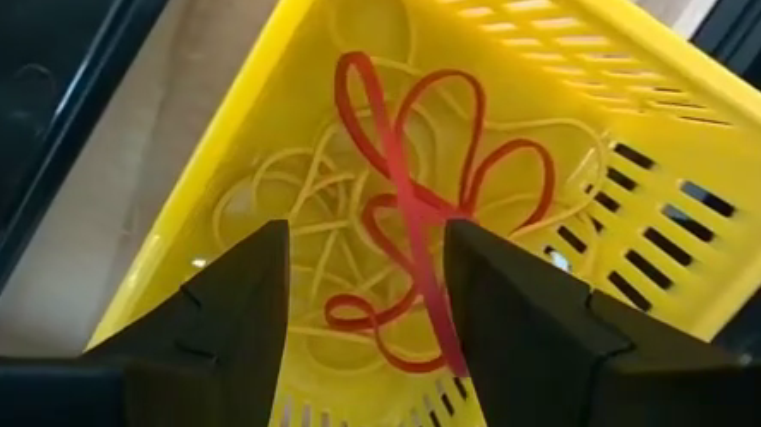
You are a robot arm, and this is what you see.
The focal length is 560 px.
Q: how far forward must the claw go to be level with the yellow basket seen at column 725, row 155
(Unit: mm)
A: about 15 mm
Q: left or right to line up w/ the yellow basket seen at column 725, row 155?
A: right
